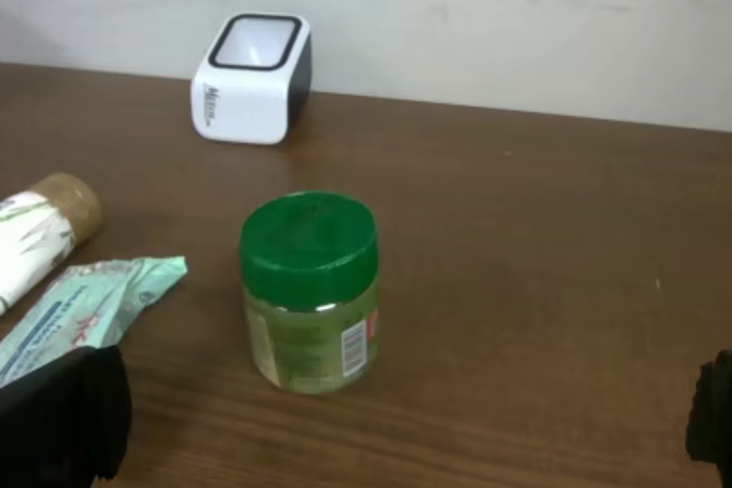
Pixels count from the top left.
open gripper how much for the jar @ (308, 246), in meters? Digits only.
0.062
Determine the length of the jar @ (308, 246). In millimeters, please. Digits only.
101
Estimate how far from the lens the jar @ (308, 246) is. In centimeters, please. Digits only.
27.2
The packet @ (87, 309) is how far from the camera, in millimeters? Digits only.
295
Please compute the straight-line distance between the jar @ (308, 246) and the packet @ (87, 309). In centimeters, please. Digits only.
12.3
